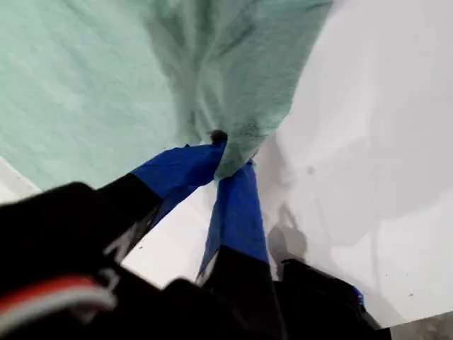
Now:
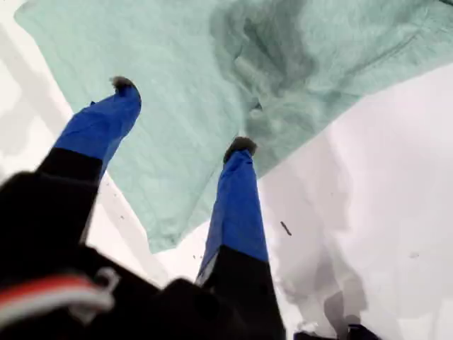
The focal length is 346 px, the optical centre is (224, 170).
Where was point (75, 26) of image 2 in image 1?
out of view
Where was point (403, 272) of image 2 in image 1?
[315, 182]
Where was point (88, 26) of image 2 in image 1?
out of view
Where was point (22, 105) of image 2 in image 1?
out of view
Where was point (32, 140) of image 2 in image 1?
out of view
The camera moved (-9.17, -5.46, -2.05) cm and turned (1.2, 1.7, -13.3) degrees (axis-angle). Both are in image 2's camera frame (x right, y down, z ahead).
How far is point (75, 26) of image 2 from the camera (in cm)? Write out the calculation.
Match in image 1: out of view, so can't triangulate
Depth by eye ~ 30.8 cm
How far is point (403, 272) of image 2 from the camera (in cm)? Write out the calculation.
Match in image 1: (315, 182)
Lens distortion: small
With the camera's turn undone = (315, 182) rotated by (-1.2, -1.7, 13.3) degrees = (298, 208)
Shift in x = 298 - 403 = -105 px
Pixels from centre = 298 - 224 = 74 px
Depth = (focal length * move right - pixels from centre * move ahead) / shift = (346 * (-9.17) - 74 * (-2.05)) / (-105) = (-3172.82 - (-151.7)) / (-105) = -3021.12 / (-105) = 28.8 cm
